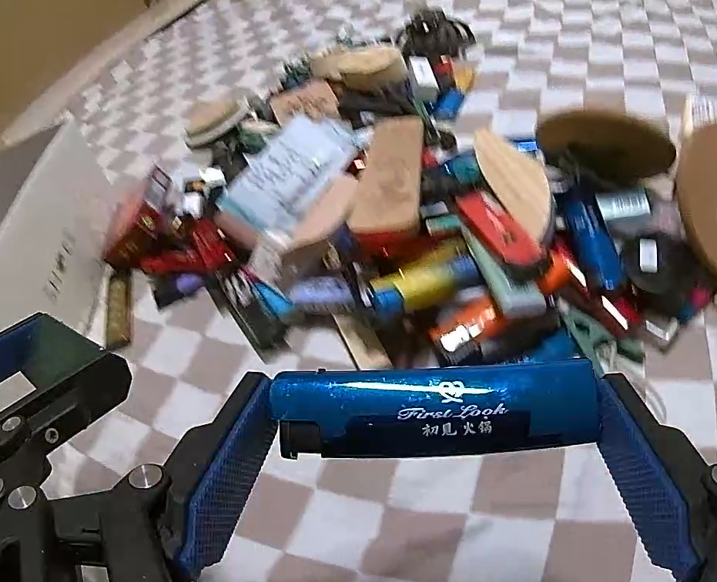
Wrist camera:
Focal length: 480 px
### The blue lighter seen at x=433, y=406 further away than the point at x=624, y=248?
Nope

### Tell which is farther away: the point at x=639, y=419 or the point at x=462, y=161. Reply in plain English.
The farther one is the point at x=462, y=161.

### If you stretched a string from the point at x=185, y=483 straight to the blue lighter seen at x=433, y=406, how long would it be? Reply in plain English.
Looks like 5 cm.

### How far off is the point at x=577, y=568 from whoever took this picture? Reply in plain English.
17 cm.

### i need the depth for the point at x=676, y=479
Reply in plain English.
6 cm, roughly.

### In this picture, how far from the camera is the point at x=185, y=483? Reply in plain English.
8 cm, roughly.

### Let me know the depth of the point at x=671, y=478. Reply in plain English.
Estimated at 6 cm.

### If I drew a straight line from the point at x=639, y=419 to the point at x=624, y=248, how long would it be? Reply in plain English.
Straight line: 19 cm.

